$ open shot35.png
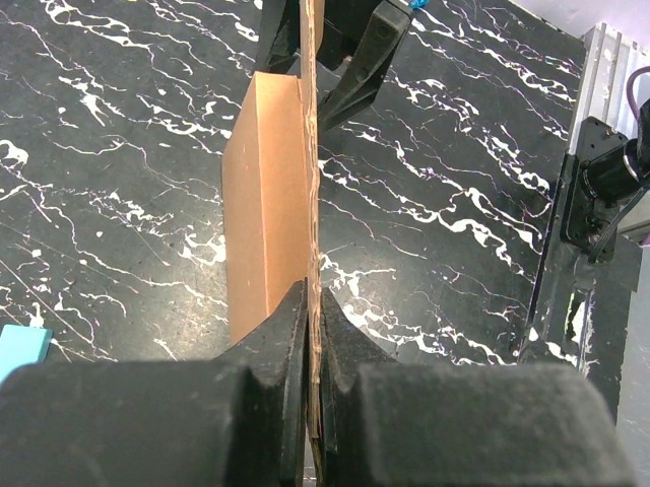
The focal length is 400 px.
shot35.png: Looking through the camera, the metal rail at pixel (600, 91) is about 0.564 m away.
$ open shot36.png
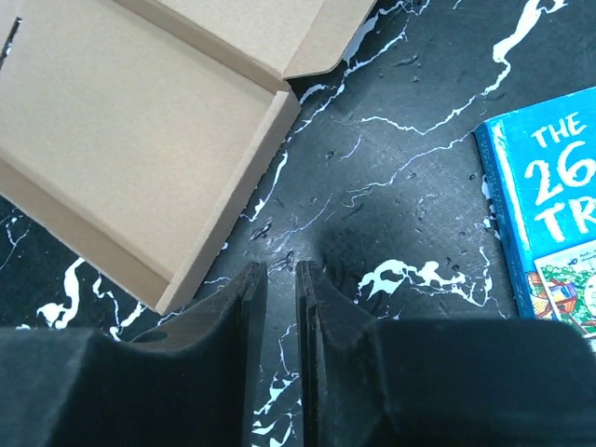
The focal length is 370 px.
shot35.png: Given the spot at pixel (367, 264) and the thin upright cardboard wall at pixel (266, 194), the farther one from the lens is the spot at pixel (367, 264).
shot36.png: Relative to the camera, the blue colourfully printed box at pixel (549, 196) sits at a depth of 0.153 m.
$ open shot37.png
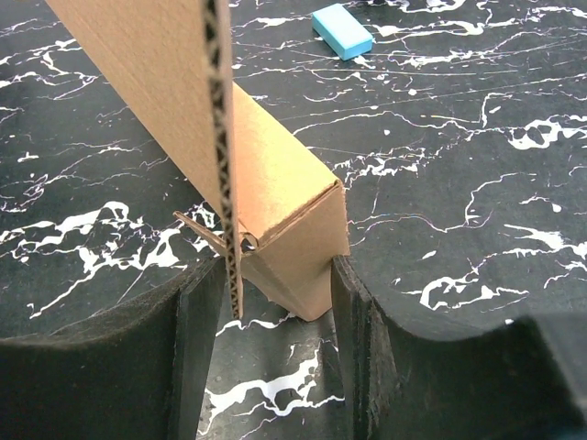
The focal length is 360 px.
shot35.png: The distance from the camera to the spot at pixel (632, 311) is 0.463 m.
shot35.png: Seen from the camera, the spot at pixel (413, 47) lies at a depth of 0.495 m.
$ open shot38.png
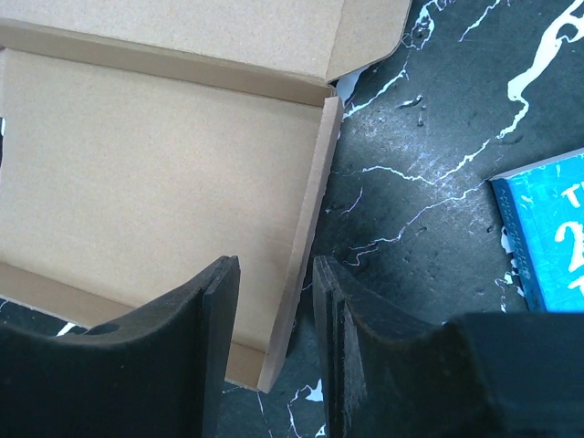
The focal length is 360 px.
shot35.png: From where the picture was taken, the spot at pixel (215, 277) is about 0.353 m away.
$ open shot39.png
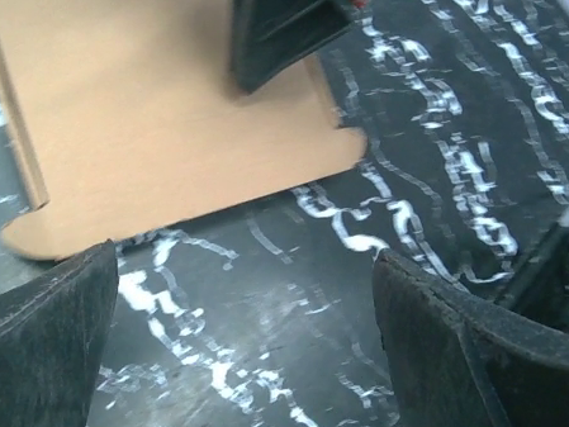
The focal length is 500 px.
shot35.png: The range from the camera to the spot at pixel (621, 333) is 0.450 m.
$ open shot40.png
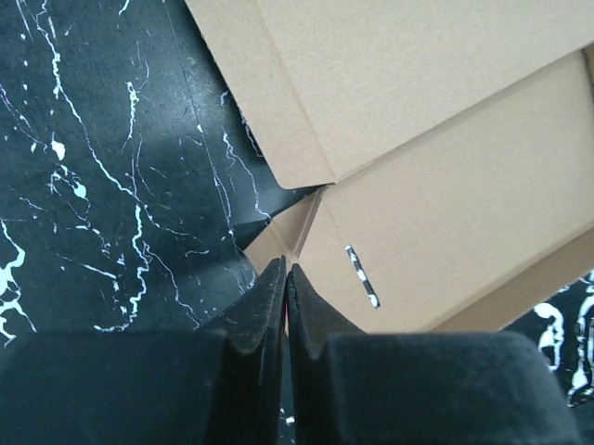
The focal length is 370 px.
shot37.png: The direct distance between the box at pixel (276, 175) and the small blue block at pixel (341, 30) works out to 0.264 m.
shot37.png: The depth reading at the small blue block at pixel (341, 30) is 0.312 m.
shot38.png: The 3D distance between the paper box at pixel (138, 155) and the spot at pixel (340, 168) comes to 0.109 m.
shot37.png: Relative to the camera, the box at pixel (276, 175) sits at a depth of 0.102 m.
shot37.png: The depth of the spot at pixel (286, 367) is 0.203 m.
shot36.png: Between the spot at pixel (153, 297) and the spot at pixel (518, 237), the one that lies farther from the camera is the spot at pixel (153, 297).
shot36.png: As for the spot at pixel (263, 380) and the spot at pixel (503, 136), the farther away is the spot at pixel (263, 380).
